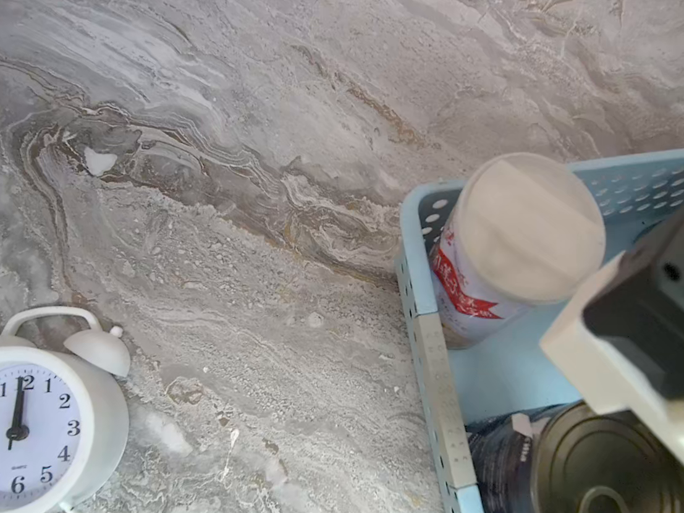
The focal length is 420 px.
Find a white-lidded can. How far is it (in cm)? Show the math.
Position in the image: (521, 245)
Edges: (473, 175), (536, 304)
Size in pixels = sqrt((536 - 473)**2 + (304 - 175)**2) = 144 px
Actual size ~ 5.8 cm
Distance from the camera = focal length * actual size / size in pixels = 420 * 5.8 / 144 = 16.9 cm
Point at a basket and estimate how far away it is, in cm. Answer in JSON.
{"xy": [492, 379], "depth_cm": 28.7}
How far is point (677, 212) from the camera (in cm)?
10.7
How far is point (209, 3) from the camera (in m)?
0.319
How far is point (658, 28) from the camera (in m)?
0.379
